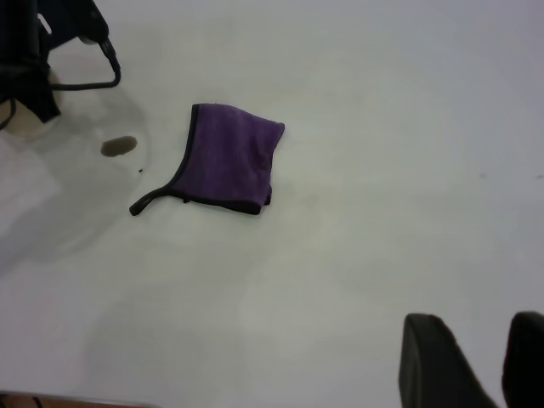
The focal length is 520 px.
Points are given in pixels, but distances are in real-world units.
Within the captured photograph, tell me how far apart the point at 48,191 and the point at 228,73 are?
0.833 feet

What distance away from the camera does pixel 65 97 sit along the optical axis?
636 mm

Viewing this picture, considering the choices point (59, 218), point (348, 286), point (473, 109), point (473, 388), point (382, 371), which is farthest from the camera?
point (473, 109)

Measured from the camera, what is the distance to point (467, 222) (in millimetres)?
524

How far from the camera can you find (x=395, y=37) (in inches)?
26.06

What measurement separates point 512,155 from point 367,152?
0.154m

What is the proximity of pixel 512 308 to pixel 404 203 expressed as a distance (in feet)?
0.460

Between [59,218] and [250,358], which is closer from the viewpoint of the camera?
[250,358]

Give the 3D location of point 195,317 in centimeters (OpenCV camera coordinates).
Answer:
(-6.7, 10.3, 48.7)

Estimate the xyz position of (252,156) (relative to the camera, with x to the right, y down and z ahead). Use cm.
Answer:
(-1.7, -5.7, 56.6)

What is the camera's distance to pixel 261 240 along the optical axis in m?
0.525

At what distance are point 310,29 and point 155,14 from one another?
8.37 inches

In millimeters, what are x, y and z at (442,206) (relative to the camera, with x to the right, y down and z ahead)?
(180, -2, 535)

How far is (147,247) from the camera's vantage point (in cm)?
52.6

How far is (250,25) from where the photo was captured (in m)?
0.687

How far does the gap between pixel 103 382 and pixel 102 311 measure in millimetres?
66

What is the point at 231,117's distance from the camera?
1.904 feet

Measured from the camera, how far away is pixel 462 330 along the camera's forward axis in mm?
469

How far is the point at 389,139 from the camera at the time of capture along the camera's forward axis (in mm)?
581

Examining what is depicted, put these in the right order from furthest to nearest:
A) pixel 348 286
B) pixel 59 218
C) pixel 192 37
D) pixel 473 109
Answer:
pixel 192 37 > pixel 473 109 > pixel 59 218 > pixel 348 286

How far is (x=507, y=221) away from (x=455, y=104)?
0.158m

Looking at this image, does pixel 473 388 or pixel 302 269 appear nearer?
pixel 473 388

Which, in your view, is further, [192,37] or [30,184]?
[192,37]
